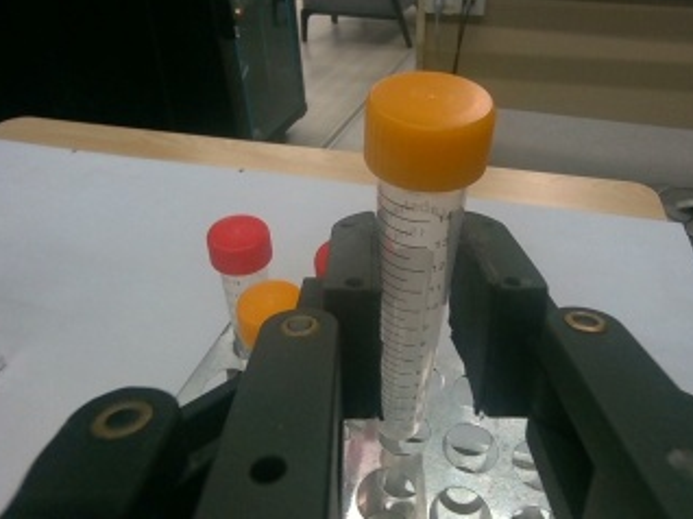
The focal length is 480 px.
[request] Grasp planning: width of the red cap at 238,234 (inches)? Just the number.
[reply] 0.8
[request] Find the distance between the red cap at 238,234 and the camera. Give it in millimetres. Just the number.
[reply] 159
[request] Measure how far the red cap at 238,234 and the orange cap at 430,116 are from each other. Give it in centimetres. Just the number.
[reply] 10.9
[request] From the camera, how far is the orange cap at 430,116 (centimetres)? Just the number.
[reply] 6.4
